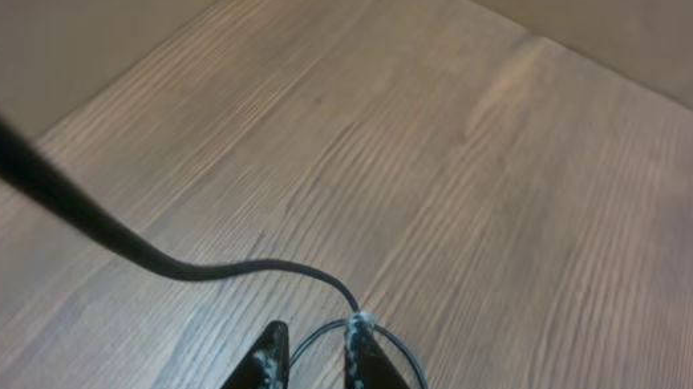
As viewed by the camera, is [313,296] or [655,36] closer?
[313,296]

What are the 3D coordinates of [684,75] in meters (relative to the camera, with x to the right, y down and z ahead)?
(0.463, -0.164, 0.612)

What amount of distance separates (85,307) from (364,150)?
12.70 inches

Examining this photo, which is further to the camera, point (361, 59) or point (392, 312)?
point (361, 59)

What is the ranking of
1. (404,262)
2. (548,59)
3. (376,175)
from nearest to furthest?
(404,262) < (376,175) < (548,59)

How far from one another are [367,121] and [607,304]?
1.067ft

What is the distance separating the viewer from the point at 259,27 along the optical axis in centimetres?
57.4

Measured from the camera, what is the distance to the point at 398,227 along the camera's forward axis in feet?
1.51

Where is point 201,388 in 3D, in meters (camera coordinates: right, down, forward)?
(-0.122, 0.163, 0.355)

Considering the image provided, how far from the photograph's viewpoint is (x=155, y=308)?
1.243ft

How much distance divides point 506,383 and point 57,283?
1.375ft

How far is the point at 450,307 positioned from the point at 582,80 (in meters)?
0.41

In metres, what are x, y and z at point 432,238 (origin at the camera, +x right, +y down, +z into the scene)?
(0.090, 0.046, 0.462)

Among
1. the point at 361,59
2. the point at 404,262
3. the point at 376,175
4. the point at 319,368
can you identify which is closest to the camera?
the point at 319,368

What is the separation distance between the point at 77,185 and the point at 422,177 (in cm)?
36.8

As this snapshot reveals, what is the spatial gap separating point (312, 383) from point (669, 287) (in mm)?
401

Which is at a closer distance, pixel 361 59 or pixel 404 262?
pixel 404 262

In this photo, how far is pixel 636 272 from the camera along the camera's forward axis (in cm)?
48.6

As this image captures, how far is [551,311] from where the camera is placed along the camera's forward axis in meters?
0.45

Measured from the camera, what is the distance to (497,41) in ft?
2.09

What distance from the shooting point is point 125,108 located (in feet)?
1.56

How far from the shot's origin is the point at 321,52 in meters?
0.57

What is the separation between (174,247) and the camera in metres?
0.41
